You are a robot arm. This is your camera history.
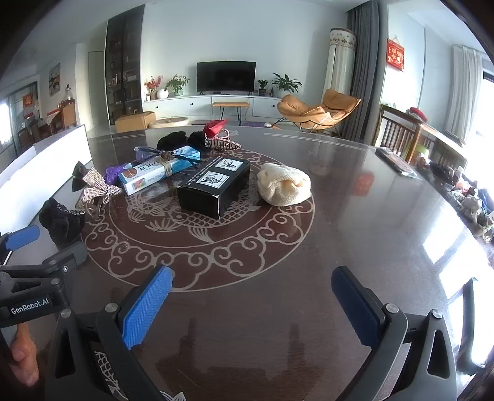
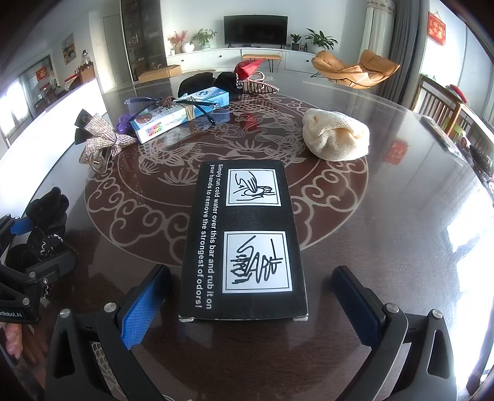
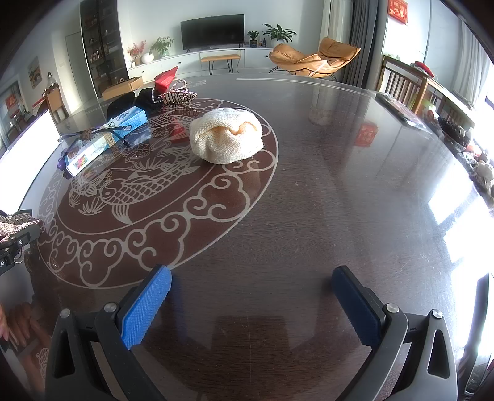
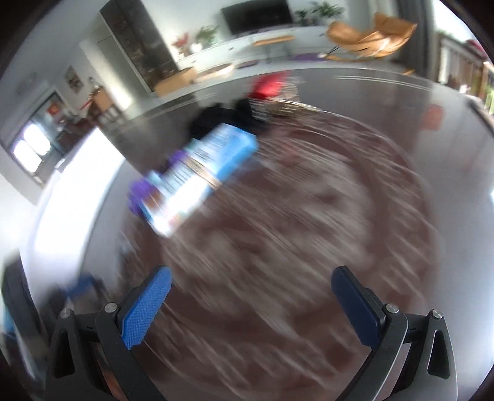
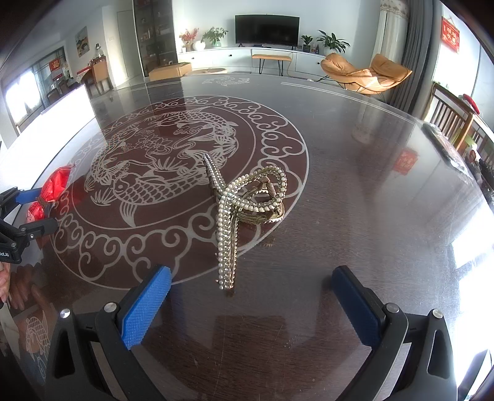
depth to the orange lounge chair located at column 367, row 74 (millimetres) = 1065
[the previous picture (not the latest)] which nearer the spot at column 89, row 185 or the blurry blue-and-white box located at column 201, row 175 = blurry blue-and-white box located at column 201, row 175
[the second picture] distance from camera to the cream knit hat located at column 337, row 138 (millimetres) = 149
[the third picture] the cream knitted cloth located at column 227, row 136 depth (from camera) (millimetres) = 136
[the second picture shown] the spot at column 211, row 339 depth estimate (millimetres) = 92
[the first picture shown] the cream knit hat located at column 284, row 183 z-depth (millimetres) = 218
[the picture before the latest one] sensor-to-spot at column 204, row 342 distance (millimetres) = 119
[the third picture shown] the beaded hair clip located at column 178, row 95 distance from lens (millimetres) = 268
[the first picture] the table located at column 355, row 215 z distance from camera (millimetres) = 249
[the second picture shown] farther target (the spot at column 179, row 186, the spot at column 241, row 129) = spot at column 241, row 129
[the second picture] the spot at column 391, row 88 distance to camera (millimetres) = 1494
